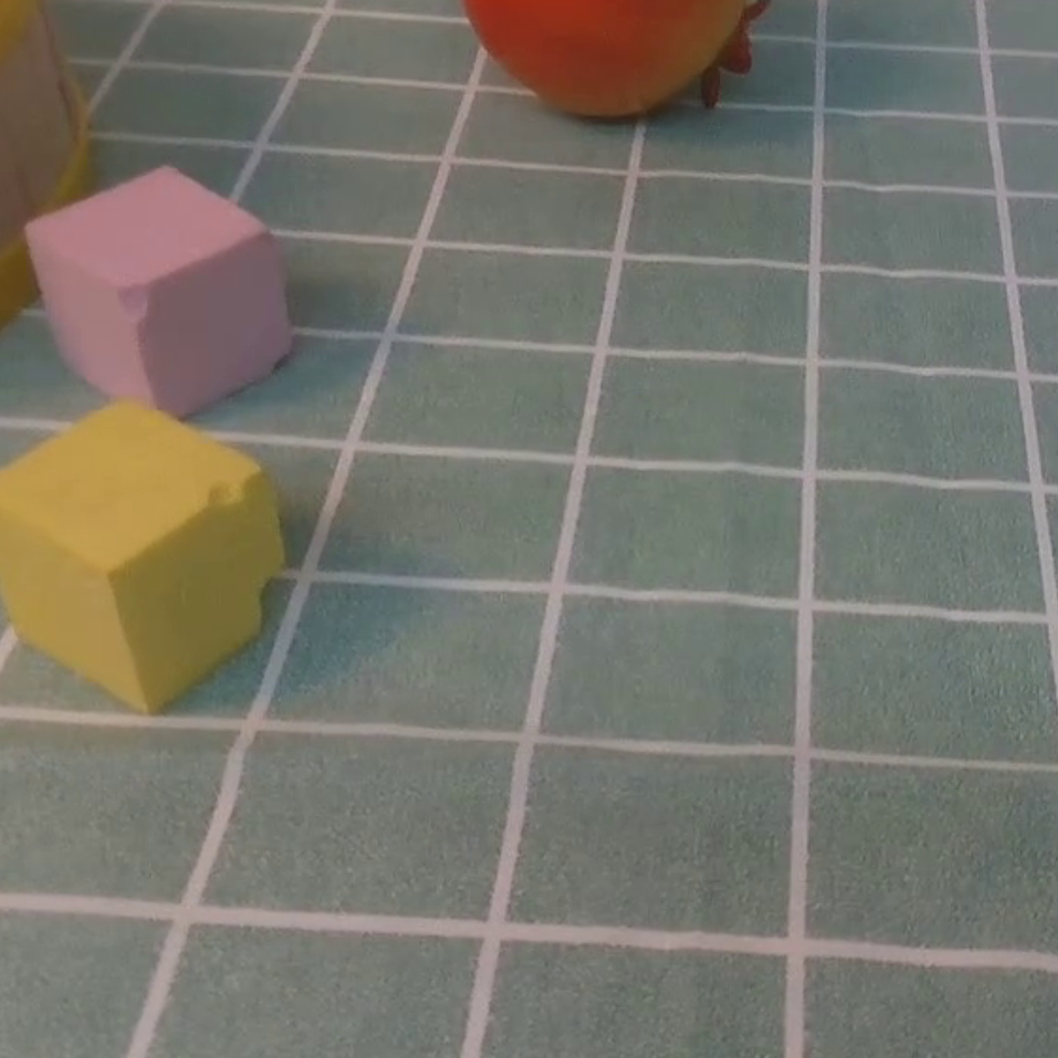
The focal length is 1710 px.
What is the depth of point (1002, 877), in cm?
28.8
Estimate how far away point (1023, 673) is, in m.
0.323
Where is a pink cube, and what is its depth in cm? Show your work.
Position in the image: (155, 255)
Edge pixels: (55, 341), (278, 247)
Apparent size = sqrt((278 - 55)^2 + (341 - 247)^2) = 242 px
Actual size ≈ 5.4 cm
Distance = focal length * actual size / apparent size = 1710 * 5.4 / 242 = 38.2 cm
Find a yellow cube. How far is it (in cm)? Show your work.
Position in the image: (129, 533)
Edge pixels: (61, 432), (216, 665)
Apparent size = sqrt((216 - 61)^2 + (665 - 432)^2) = 280 px
Actual size ≈ 4.9 cm
Distance = focal length * actual size / apparent size = 1710 * 4.9 / 280 = 29.9 cm
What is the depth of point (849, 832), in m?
0.293
